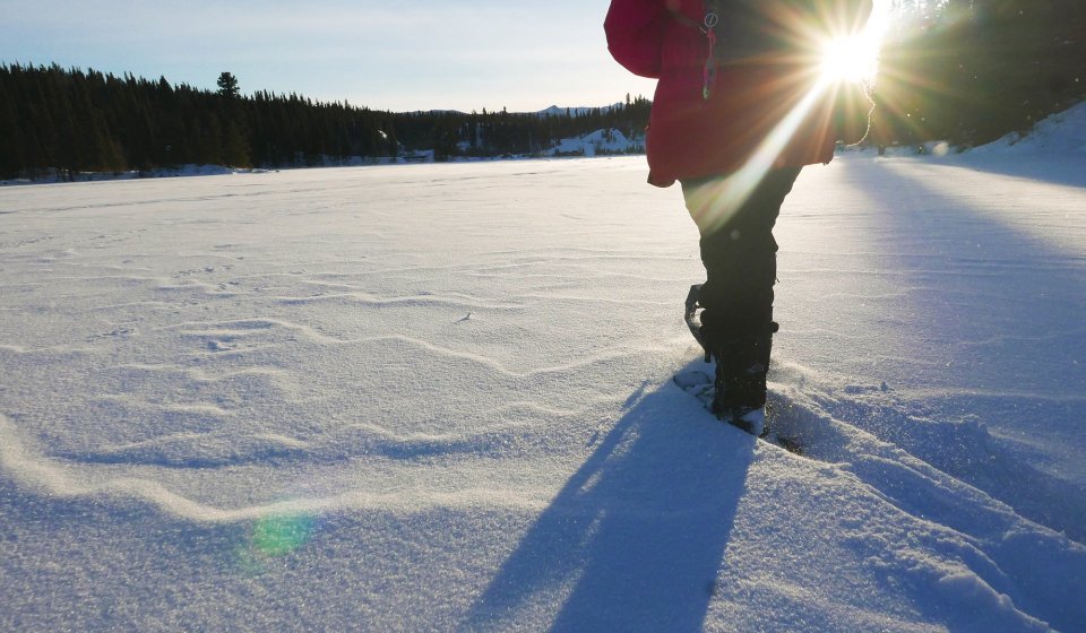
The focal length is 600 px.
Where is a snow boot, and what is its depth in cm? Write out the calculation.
Location: (742, 380)
Endpoints: (740, 427), (746, 335)
Size in the image = sqrt((746 - 740)^2 + (427 - 335)^2) = 92 px
Physical size ≈ 29.0 cm
Distance from the camera = focal length * physical size / size in the image = 600 * 29.0 / 92 = 189.1 cm
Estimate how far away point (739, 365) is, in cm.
186.4
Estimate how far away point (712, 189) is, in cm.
189.8
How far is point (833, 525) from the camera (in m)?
1.429
